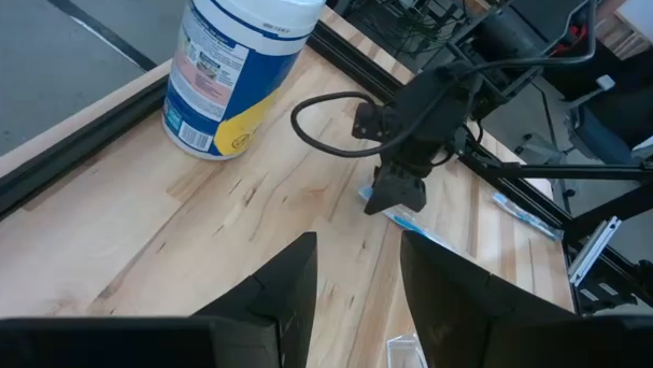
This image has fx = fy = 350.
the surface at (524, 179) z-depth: 734 mm
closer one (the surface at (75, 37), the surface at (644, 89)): The surface at (75, 37)
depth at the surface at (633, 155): 2584 mm
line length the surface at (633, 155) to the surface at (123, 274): 3405 mm
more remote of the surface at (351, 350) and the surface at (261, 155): The surface at (261, 155)
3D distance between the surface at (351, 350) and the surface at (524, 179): 573 mm
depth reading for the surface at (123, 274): 301 mm
